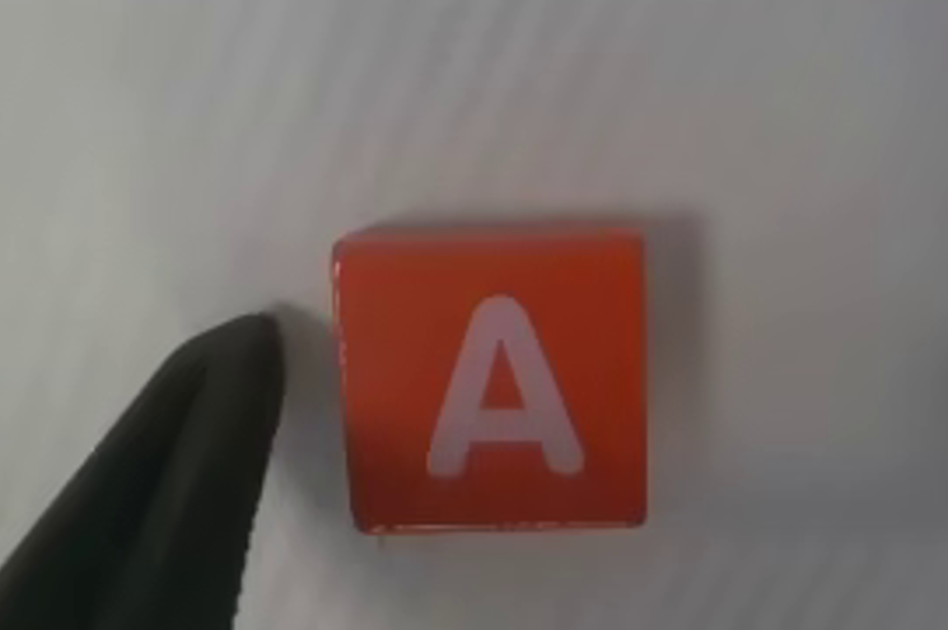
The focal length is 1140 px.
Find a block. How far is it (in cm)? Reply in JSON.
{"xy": [487, 379], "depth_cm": 11.0}
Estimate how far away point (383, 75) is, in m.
0.117
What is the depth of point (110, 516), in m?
0.093
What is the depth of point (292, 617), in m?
0.134
